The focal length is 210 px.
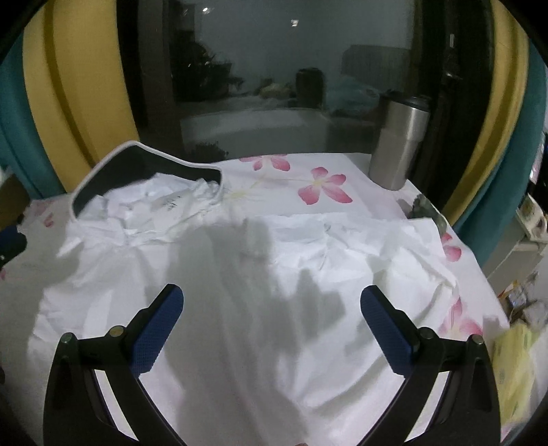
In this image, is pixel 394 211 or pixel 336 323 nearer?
pixel 336 323

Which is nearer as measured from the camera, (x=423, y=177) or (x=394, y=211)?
(x=394, y=211)

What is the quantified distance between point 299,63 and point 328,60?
98mm

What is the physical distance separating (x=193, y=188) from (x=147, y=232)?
89 millimetres

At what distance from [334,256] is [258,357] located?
11.8cm

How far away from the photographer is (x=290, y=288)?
0.613 feet

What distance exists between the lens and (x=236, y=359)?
0.14 meters

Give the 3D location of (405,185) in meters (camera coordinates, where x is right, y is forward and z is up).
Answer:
(0.232, 0.314, 0.075)

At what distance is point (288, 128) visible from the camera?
554 millimetres

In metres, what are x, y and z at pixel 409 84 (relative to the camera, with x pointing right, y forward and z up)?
(0.525, 0.540, 0.551)

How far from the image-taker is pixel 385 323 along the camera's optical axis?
0.07 m

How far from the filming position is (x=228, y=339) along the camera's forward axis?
15.1 cm

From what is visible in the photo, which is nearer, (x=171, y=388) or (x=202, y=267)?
(x=171, y=388)

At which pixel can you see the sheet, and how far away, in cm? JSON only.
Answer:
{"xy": [326, 185], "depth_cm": 30.9}

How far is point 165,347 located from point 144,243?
129mm

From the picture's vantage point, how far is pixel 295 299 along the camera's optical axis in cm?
17.9

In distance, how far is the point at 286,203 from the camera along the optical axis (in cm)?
28.1

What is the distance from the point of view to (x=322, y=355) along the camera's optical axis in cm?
14.1
